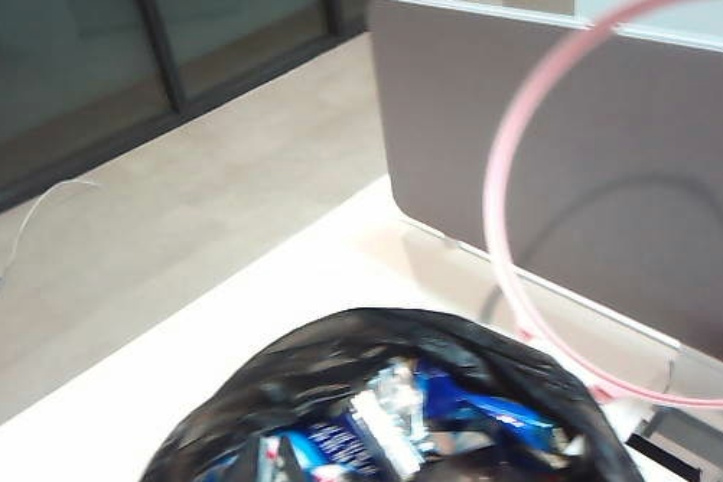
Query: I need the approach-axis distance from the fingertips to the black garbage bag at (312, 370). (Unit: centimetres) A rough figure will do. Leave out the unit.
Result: 21
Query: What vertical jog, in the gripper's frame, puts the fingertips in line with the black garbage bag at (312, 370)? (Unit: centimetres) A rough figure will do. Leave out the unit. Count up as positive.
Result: -21
